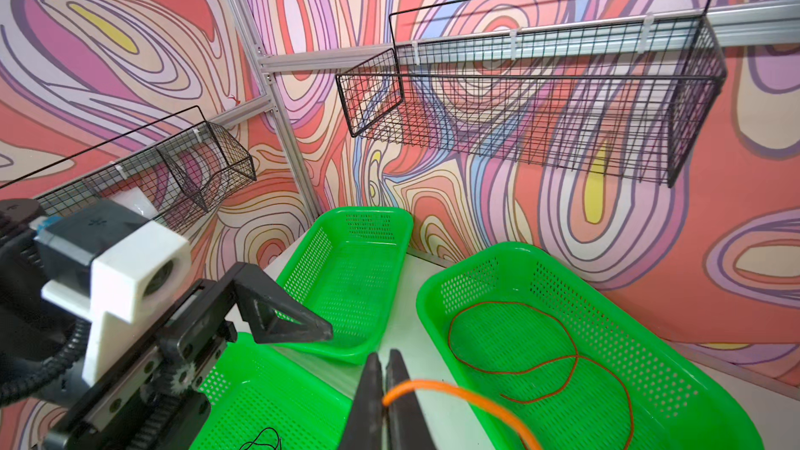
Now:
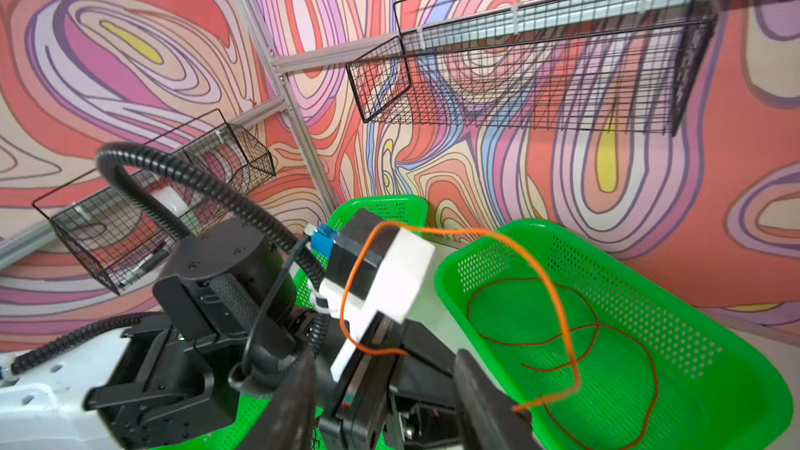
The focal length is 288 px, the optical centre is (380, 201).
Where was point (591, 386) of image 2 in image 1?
[569, 421]
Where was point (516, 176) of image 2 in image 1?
[503, 199]
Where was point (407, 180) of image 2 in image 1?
[394, 193]
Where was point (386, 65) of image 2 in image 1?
[378, 78]
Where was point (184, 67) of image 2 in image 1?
[161, 59]
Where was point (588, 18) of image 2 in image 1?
[587, 52]
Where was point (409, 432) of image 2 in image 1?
out of view
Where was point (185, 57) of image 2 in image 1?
[163, 48]
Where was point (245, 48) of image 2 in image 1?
[230, 44]
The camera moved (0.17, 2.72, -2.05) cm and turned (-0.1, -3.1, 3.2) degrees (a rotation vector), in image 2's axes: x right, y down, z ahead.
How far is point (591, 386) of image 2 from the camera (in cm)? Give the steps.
Same point in image 1: (569, 421)
Lens distortion: small, but non-square pixels can throw off triangulation
Estimated depth: about 42.0 cm
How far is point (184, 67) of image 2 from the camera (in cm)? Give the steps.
Same point in image 1: (161, 59)
Lens distortion: small, but non-square pixels can throw off triangulation
Estimated depth: about 64.5 cm
